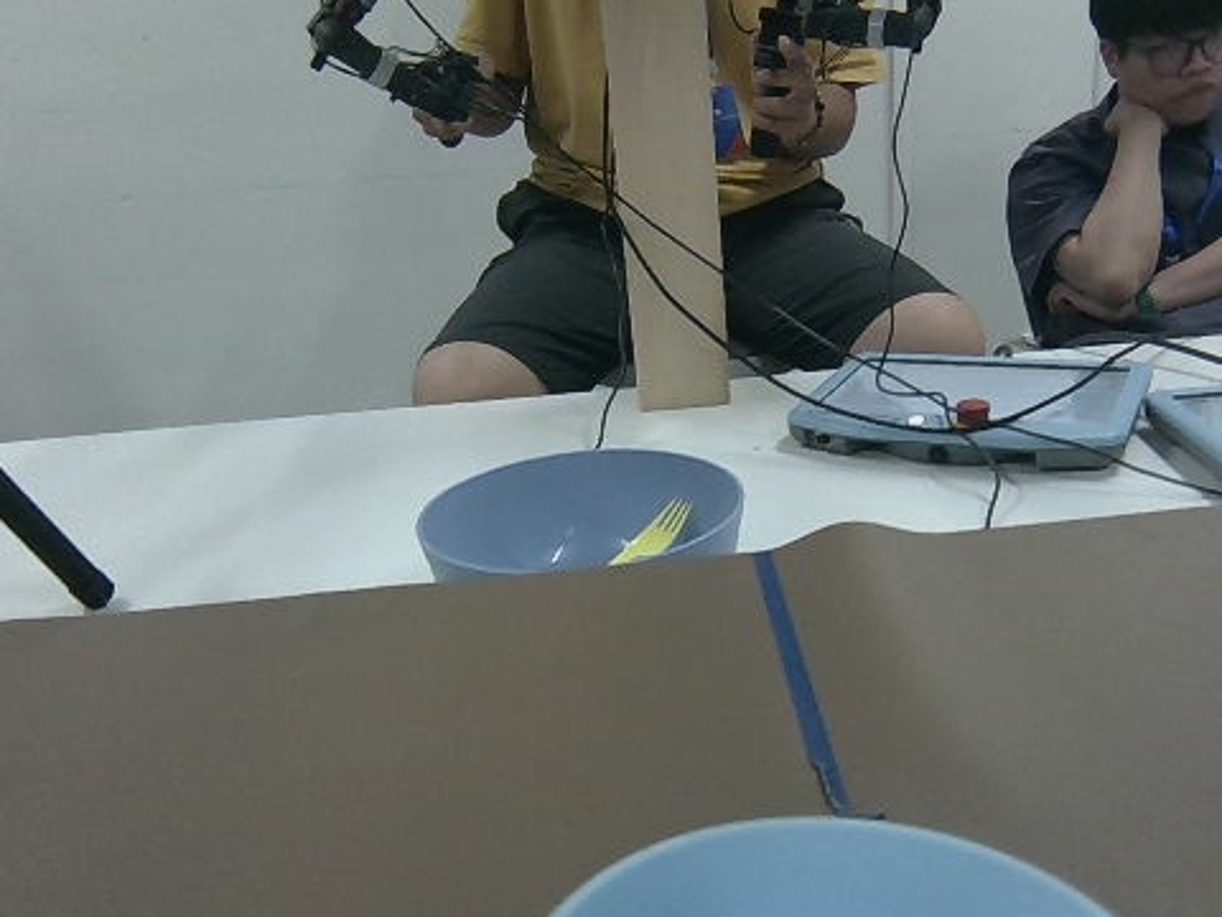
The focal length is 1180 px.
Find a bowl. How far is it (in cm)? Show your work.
Position in the image: (561, 510)
Edges: (418, 525), (742, 494)
Size in pixels = sqrt((742 - 418)^2 + (525 - 494)^2) = 325 px
Physical size: about 19.6 cm
Depth = focal length * physical size / size in pixels = 1180 * 19.6 / 325 = 71.2 cm
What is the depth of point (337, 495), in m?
1.03
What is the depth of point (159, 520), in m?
1.00
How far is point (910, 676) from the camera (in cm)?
49.8
